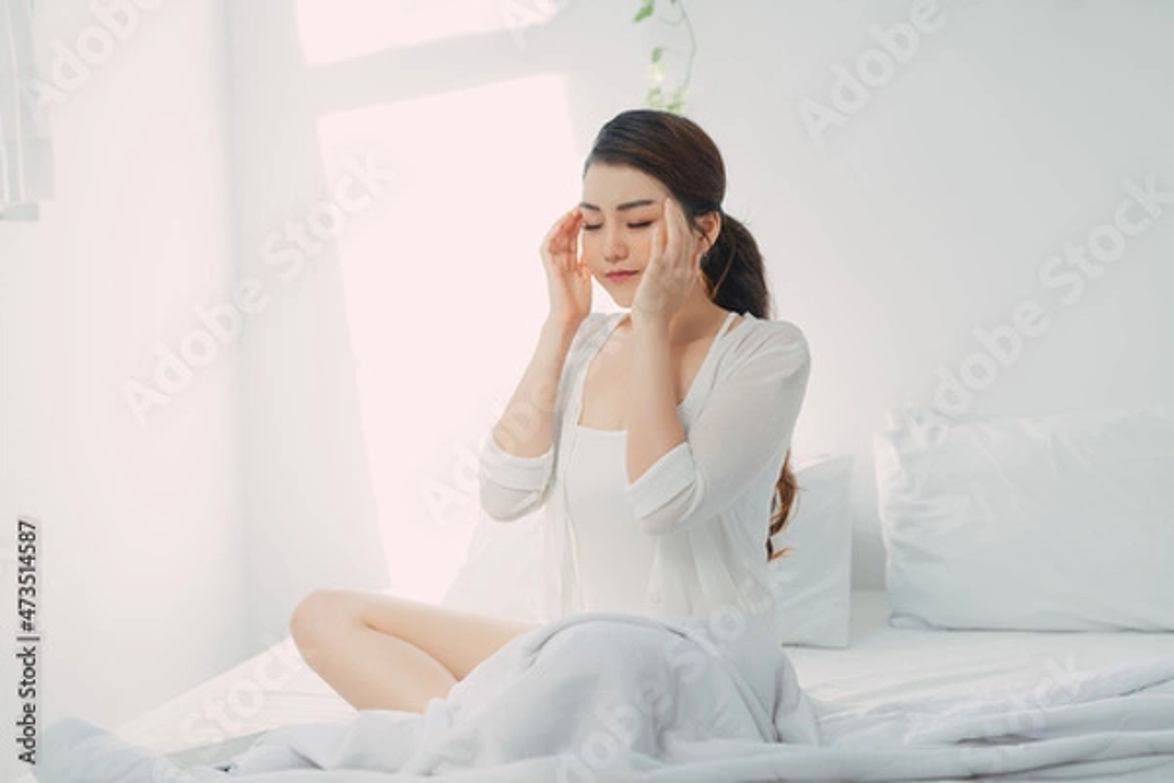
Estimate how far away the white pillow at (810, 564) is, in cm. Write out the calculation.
Edges: (821, 459), (821, 648)
True span: about 37.0 cm
Apparent span = 648 - 459 = 189 px
Focal length: about 1410 px
Distance = focal length * true span / apparent span = 1410 * 37.0 / 189 = 276.0 cm
